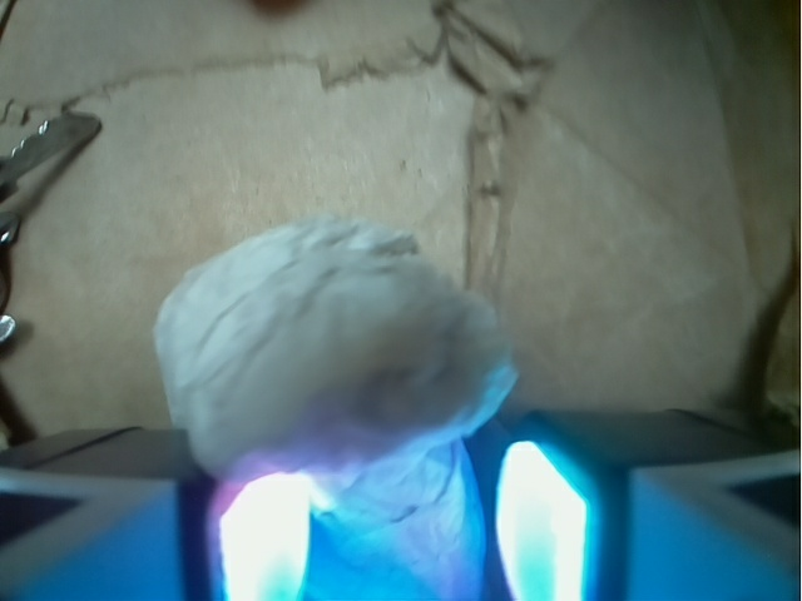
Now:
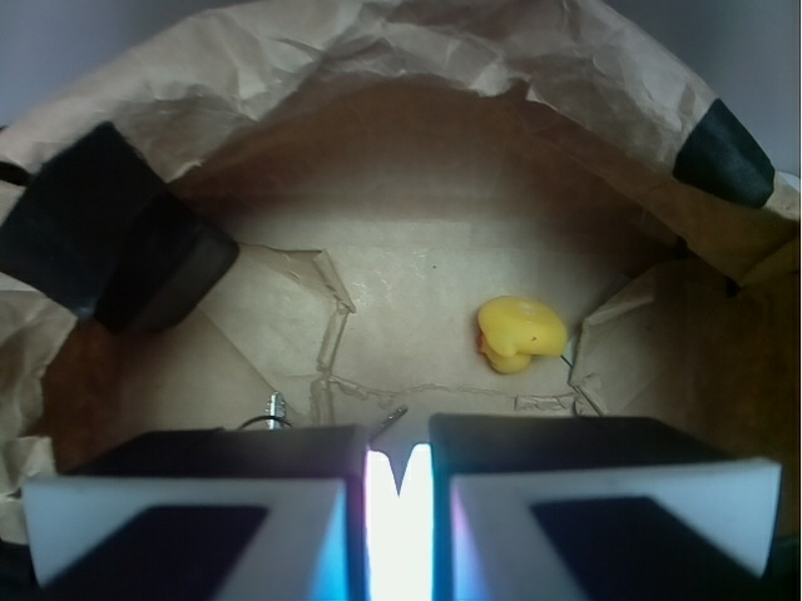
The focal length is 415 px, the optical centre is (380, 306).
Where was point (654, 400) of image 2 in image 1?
[631, 22]
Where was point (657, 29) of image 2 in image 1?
out of view
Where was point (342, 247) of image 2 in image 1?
out of view
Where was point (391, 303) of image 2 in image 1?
out of view
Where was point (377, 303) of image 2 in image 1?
out of view
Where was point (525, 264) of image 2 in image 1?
out of view
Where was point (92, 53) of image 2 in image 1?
out of view
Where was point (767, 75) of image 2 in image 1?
out of view
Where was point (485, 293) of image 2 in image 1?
out of view
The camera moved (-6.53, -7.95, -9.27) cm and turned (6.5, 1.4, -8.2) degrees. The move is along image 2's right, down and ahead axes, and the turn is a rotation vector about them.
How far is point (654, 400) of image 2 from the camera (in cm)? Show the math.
In image 1: (631, 22)
Lens distortion: too large to triangulate
Depth by eye: about 17.3 cm
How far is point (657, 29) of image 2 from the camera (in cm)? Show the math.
In image 1: out of view, so can't triangulate
Depth by eye: about 18.5 cm
